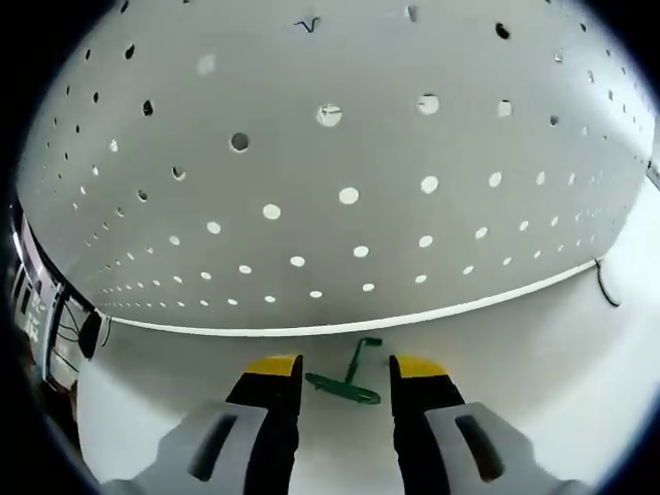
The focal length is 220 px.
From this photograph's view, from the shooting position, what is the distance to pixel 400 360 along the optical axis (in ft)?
0.308

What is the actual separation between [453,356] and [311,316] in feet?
0.317

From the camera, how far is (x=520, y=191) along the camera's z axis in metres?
0.066

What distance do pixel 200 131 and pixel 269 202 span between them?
0.115 feet

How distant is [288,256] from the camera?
92 millimetres

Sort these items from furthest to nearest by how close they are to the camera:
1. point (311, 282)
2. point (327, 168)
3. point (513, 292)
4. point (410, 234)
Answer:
point (513, 292) > point (311, 282) > point (410, 234) > point (327, 168)

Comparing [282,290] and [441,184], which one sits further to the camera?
[282,290]

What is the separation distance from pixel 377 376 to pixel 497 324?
0.302 ft

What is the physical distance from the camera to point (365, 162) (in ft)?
0.201

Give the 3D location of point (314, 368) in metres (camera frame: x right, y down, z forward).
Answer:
(-0.020, 0.077, 0.131)

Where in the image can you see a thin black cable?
[602, 285]

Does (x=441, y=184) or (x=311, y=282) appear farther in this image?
(x=311, y=282)

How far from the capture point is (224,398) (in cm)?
12.0

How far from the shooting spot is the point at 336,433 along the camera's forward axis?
0.324 feet

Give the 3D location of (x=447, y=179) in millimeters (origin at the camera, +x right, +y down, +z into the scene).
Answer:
(35, -25, 65)

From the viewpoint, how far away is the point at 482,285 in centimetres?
11.8

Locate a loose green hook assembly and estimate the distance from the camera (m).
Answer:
[349, 380], 0.121 m

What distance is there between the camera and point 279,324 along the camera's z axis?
147 millimetres

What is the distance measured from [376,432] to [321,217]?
124 millimetres
